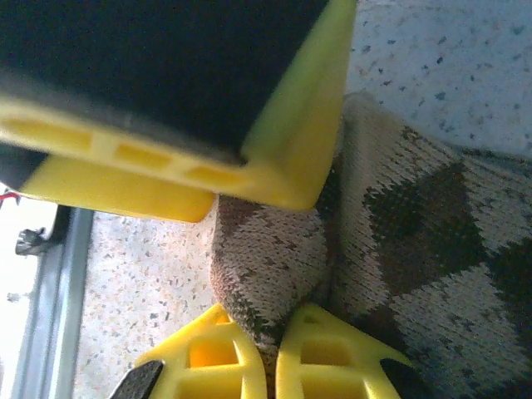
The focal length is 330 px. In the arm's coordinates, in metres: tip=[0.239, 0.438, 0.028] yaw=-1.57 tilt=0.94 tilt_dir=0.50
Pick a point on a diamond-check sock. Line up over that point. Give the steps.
Diamond-check sock: pixel (416, 224)
Spot straight below the gripper: (304, 322)
Offset right in the picture ≈ 0.039 m
Offset up in the picture ≈ 0.027 m
Picture right, in the arm's axes = (cos(yaw), sin(yaw)) = (cos(-1.57), sin(-1.57)) = (0.001, -1.000)
Picture up, in the arm's axes = (-sin(yaw), cos(yaw)) = (1.000, 0.001)
Move = offset right × picture right + offset up × picture up = 0.039 × (0.001, -1.000) + 0.027 × (1.000, 0.001) = (0.027, -0.039) m
New position = tip + move = (0.239, 0.438) + (0.027, -0.039) = (0.266, 0.399) m
Distance to move = √(0.027² + (-0.039)²) = 0.047 m
Lined up before the move (within 0.02 m)? 0.047 ≥ 0.02, so no
